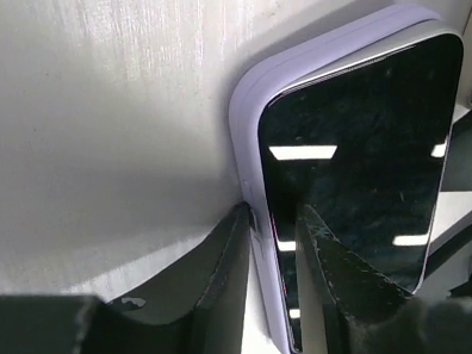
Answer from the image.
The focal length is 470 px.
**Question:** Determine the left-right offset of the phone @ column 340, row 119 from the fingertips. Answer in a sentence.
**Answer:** That's 0.8 inches right.

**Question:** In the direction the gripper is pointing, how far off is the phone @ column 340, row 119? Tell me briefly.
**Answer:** 0.4 inches in the pointing direction.

